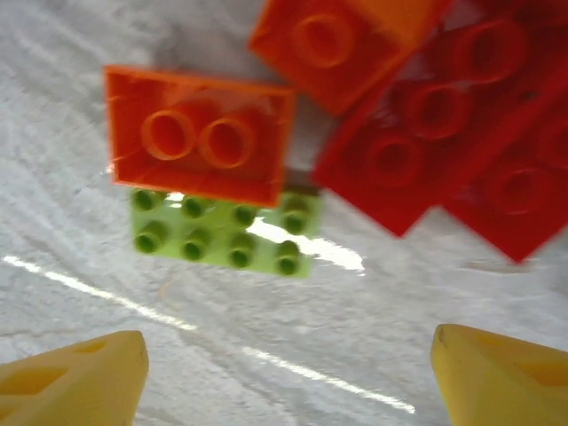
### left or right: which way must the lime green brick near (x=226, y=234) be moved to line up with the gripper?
right

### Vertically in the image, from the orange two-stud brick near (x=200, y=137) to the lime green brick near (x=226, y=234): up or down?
down

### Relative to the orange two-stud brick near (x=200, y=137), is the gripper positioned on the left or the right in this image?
right

